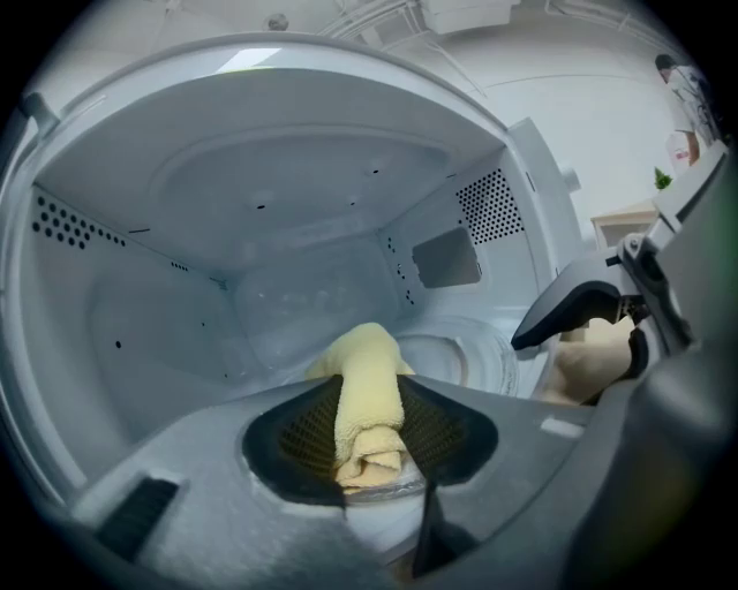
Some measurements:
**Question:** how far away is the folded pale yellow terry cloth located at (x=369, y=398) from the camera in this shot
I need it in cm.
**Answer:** The folded pale yellow terry cloth located at (x=369, y=398) has a depth from the camera of 9.1 centimeters.

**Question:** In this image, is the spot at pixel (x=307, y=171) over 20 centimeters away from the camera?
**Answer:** no

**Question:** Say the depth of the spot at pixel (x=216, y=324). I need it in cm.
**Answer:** From the look of it, the spot at pixel (x=216, y=324) is 17.2 centimeters from the camera.

